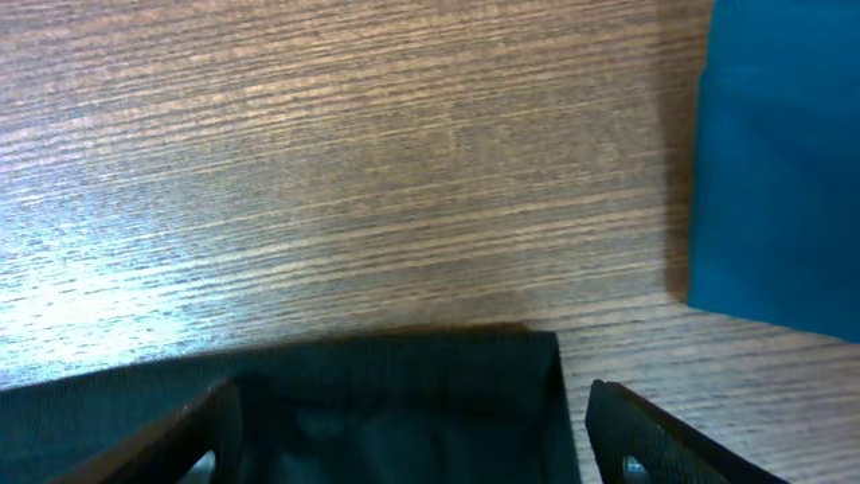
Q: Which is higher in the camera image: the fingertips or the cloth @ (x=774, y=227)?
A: The cloth @ (x=774, y=227).
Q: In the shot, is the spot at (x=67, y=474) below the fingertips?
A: Yes.
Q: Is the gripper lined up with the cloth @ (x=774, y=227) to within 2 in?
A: No.
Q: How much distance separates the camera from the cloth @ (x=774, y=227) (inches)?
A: Approximately 4.2 in.
